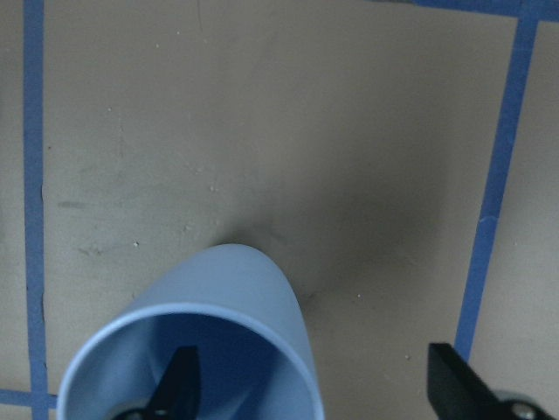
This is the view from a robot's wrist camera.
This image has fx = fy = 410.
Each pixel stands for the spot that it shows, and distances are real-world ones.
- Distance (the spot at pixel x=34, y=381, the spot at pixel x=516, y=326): 27.4 cm.
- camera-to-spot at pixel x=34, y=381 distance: 23.3 cm.
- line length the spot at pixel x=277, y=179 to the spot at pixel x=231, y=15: 8.2 cm.
